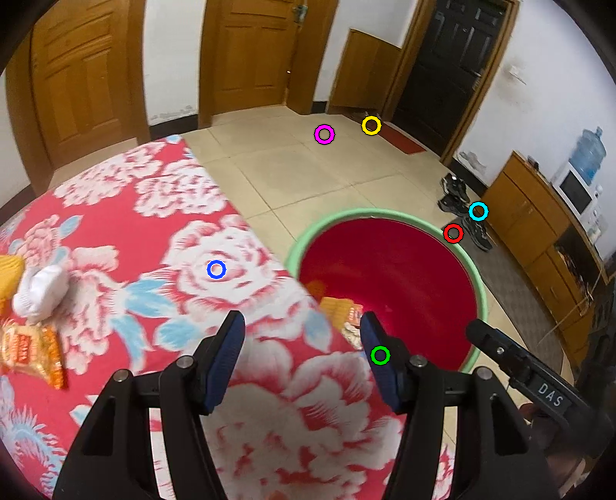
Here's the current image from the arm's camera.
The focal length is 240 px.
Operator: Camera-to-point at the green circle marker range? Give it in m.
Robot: 0.085 m.
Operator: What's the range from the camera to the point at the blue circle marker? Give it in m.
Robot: 0.173 m.
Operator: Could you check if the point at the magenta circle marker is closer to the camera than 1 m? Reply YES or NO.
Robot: NO.
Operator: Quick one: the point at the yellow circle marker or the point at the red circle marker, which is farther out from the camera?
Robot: The point at the yellow circle marker.
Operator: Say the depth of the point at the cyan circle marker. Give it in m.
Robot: 1.328 m.
